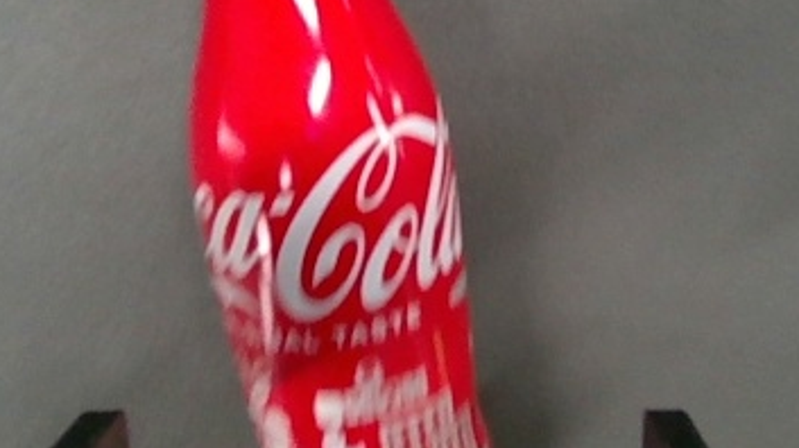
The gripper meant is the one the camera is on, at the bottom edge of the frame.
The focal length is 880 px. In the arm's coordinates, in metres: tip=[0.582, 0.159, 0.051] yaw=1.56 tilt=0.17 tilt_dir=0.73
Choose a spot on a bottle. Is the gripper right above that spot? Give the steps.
Bottle: pixel (327, 211)
Where the gripper would land: (375, 410)
Error right in the picture ≈ -0.006 m
Error up in the picture ≈ 0.040 m
Picture right, in the arm's axes = (cos(yaw), sin(yaw)) = (cos(1.56), sin(1.56)) = (0.011, 1.000)
Picture up, in the arm's axes = (-sin(yaw), cos(yaw)) = (-1.000, 0.011)
Move = error right × picture right + error up × picture up = -0.006 × (0.011, 1.000) + 0.040 × (-1.000, 0.011) = (-0.040, -0.006) m
Goal = tip + move = (0.582, 0.159) + (-0.040, -0.006) = (0.542, 0.153) m
Length of the move = √((-0.040)² + (-0.006)²) = 0.040 m
Lined up (within 0.02 m)? 0.040 ≥ 0.02, so no
